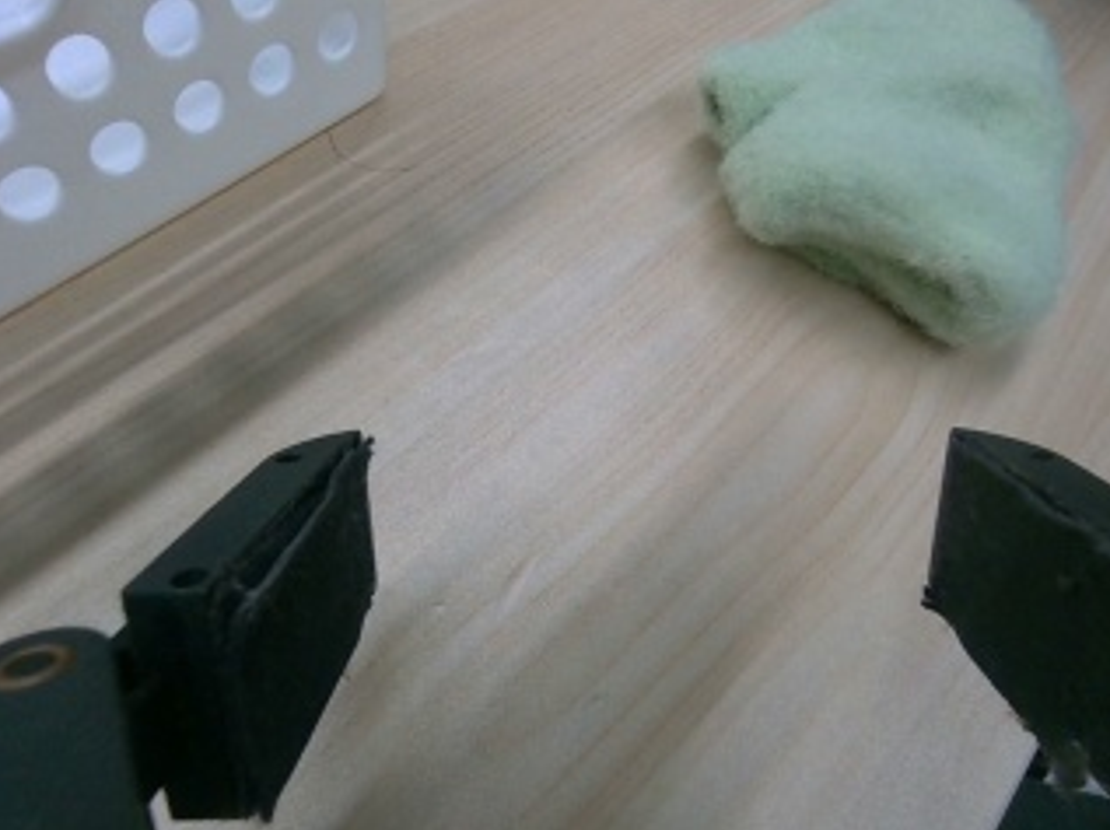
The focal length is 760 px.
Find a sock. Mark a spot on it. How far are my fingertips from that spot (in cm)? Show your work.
Where the fingertips would meet: pixel (660, 467), depth ≈ 11.4 cm
Sock: pixel (908, 155), depth ≈ 15.0 cm
Ahead = object depth − fingertip depth = 15.0 − 11.4 = 3.6 cm
Right of the fingertips ≈ 5.3 cm
Down from the fingertips ≈ -5.9 cm
Total distance = √(ahead² + right² + down²) = √(3.6² + 5.3² + (-5.9)²) = 8.7 cm
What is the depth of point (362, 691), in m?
0.112
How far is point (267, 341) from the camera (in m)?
0.136
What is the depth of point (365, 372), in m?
0.136
